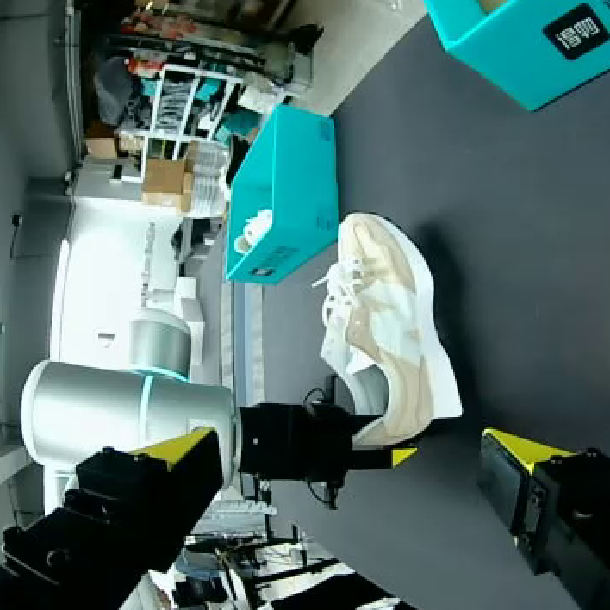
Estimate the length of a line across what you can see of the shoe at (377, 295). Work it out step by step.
Real size ≈ 26.3 cm
Opposite edges: (359, 214), (410, 438)
Size in the image = sqrt((410 - 359)^2 + (438 - 214)^2) = 230 px
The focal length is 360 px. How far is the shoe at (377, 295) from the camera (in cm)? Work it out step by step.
Distance from the camera = focal length * real size / size in the image = 360 * 26.3 / 230 = 41.2 cm
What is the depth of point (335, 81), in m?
2.544
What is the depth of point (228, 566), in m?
1.675
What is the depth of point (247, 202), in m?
0.987
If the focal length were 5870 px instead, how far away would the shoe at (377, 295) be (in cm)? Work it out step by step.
Distance from the camera = focal length * real size / size in the image = 5870 * 26.3 / 230 = 671.2 cm
